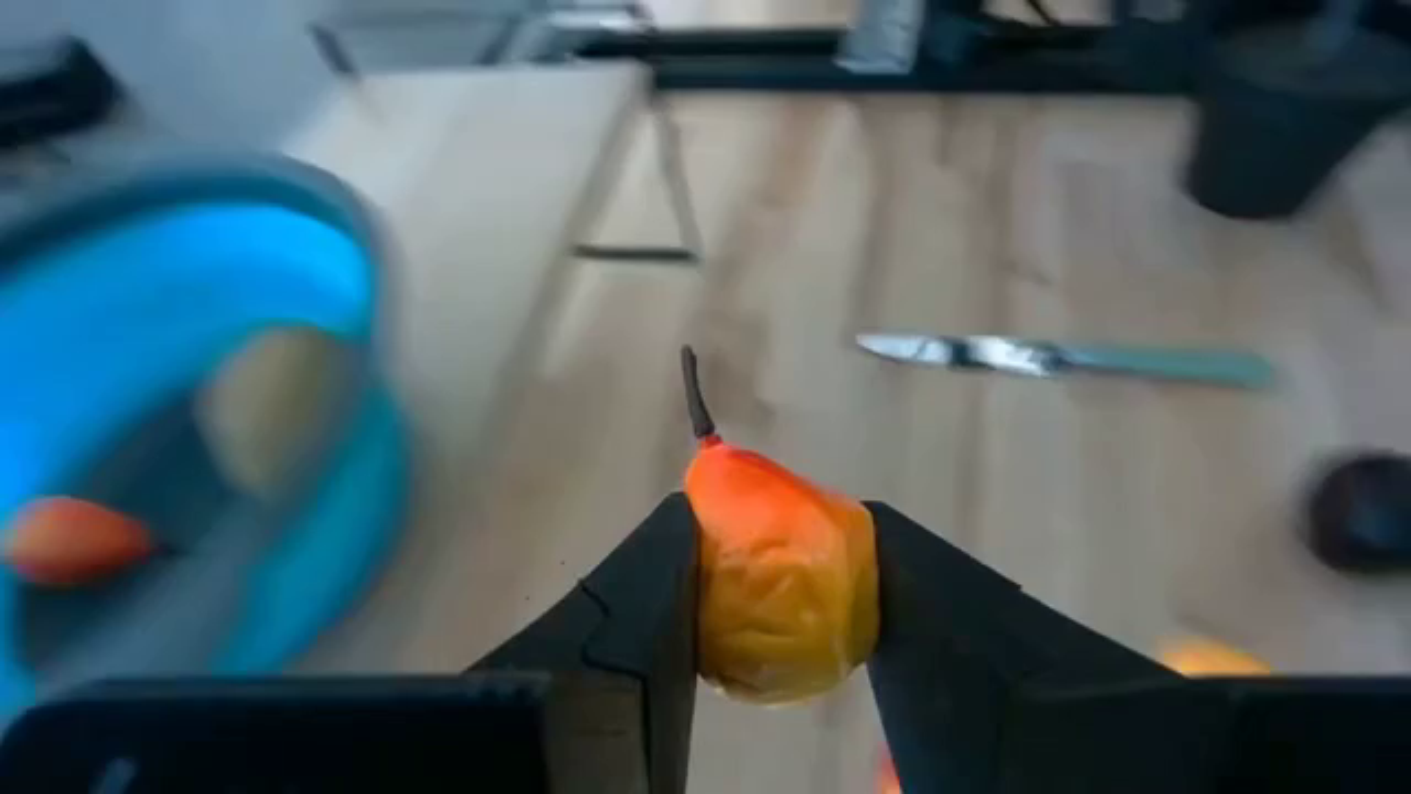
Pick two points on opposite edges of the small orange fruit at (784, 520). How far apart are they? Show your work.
Physical size ≈ 2.3 cm
Edge pixels: (701, 528), (870, 513)
Apparent size = √((870 − 701)² + (528 − 513)²) = 170 px
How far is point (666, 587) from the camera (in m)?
0.08
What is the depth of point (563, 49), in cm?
68.1
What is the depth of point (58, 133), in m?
2.42
